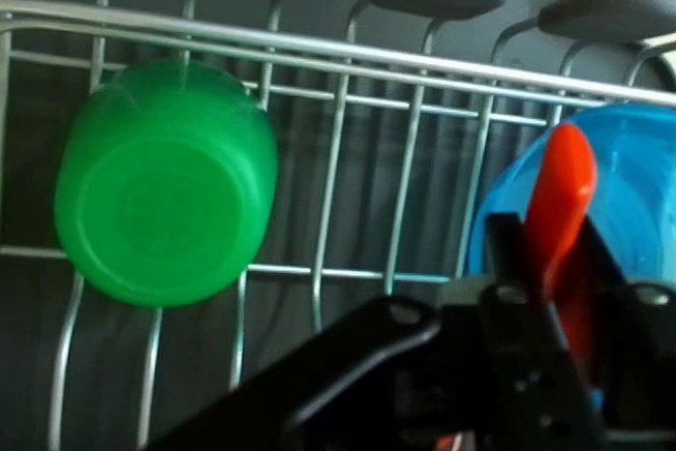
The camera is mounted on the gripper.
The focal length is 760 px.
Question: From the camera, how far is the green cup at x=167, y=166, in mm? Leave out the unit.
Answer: 209

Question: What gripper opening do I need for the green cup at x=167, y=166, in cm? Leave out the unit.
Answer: 5.9

